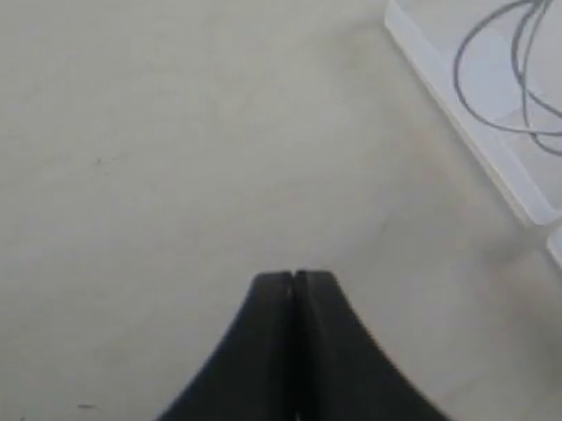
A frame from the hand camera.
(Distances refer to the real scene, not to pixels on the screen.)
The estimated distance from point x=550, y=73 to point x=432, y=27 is 4.5 cm.
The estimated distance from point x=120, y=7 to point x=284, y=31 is 5.9 cm.
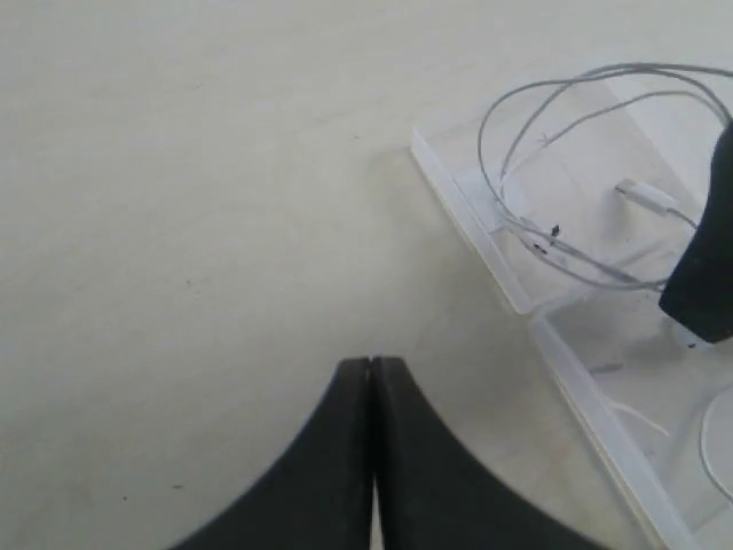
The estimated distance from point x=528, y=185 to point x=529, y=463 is 11.9 cm.
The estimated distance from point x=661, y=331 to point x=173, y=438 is 19.5 cm.
